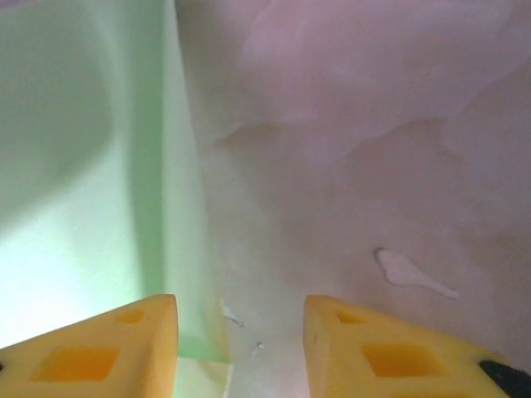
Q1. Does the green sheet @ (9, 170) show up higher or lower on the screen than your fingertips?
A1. higher

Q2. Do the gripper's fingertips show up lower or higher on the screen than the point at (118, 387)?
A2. higher

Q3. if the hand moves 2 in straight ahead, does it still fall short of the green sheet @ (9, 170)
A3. no

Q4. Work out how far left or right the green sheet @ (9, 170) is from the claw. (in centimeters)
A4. 6.3 cm to the left

